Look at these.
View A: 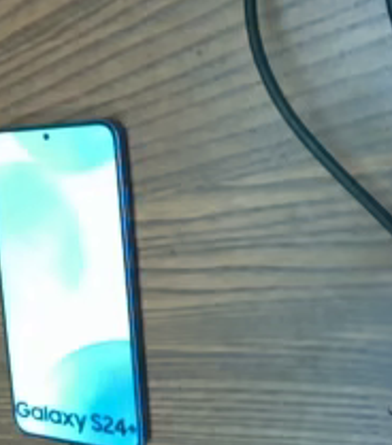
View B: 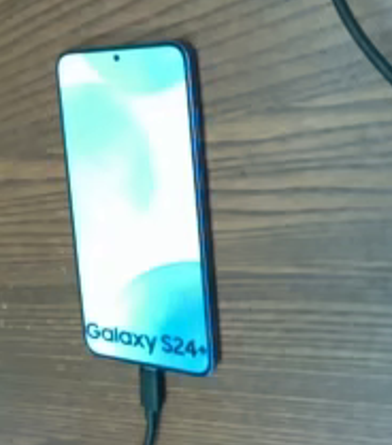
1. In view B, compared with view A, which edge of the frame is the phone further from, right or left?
left
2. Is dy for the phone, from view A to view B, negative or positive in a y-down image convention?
negative
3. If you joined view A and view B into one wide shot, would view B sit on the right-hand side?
no
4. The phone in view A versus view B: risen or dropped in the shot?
dropped
